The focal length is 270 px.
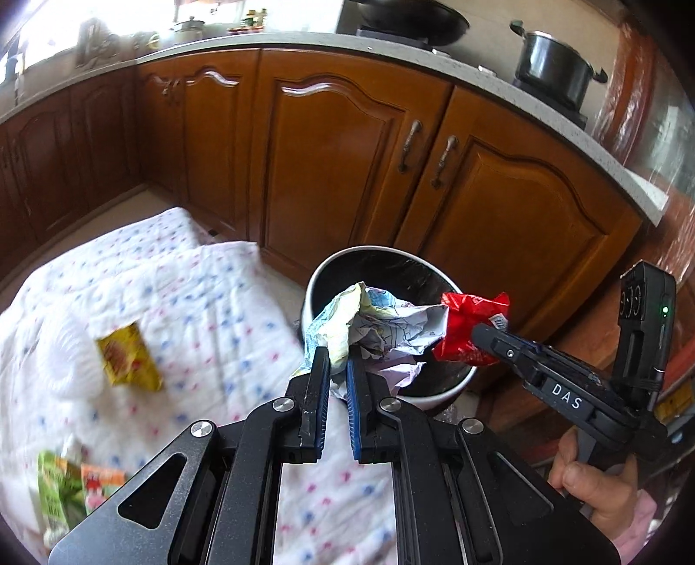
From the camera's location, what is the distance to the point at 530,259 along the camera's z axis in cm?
42.1

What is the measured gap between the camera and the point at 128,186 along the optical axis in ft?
3.443

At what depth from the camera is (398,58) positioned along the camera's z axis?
32.3 centimetres

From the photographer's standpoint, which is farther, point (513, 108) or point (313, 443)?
point (513, 108)

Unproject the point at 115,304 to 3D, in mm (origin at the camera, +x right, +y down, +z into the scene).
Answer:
(-240, 20, 221)

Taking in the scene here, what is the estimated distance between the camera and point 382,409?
73mm

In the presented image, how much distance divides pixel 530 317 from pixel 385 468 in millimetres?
505

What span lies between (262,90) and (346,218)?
1.283 ft

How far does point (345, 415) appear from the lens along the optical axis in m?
0.204

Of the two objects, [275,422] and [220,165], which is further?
[220,165]

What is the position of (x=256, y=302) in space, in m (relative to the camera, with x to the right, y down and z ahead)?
(-0.079, 0.017, 0.267)

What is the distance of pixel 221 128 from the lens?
64.1cm

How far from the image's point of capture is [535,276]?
0.430 meters

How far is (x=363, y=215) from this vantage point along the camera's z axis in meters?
0.581

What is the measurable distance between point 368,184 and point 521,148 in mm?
318

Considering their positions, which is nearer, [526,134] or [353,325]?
[353,325]

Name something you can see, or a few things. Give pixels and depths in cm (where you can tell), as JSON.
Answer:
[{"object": "yellow packet", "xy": [126, 357], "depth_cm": 15.9}, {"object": "blurred white cup", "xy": [61, 361]}, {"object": "crumpled printed paper wrapper", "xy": [382, 326], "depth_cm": 12.3}, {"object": "red wrapper", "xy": [469, 322], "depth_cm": 17.6}, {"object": "dotted white cloth", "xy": [196, 304], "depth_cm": 25.0}]

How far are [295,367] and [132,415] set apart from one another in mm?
157
